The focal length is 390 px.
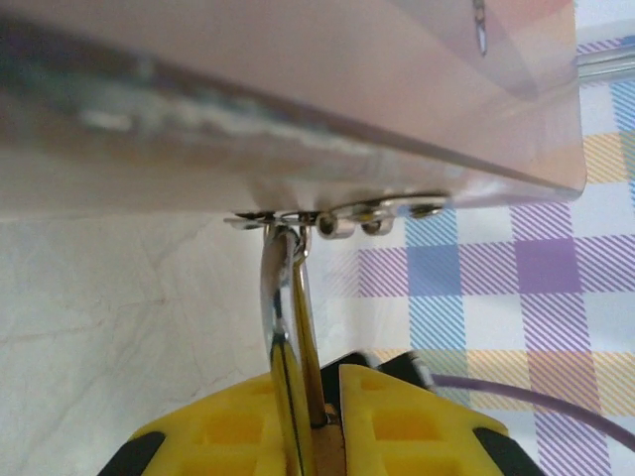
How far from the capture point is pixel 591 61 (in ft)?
2.126

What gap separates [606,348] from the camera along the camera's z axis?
1.864ft

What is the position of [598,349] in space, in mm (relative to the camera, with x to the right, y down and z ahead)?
(425, 163, 570)

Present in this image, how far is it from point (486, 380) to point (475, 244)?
0.219 m

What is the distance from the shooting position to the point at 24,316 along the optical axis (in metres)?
0.117

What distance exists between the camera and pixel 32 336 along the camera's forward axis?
11.9 cm

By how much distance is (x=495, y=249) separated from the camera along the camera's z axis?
0.648 m

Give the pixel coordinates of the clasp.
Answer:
(337, 220)

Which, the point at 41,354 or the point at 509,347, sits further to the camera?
the point at 509,347

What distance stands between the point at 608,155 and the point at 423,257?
0.341 m

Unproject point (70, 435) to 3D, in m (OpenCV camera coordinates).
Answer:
(-0.081, 0.066, 0.130)

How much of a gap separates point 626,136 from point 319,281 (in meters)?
0.585

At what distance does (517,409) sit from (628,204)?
363 mm

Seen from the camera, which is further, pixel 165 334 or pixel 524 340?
pixel 524 340

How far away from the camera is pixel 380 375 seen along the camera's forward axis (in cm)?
8.3

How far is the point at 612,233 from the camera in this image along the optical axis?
0.601m

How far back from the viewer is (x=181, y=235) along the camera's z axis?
19.4 cm

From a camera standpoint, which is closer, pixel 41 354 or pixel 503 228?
pixel 41 354
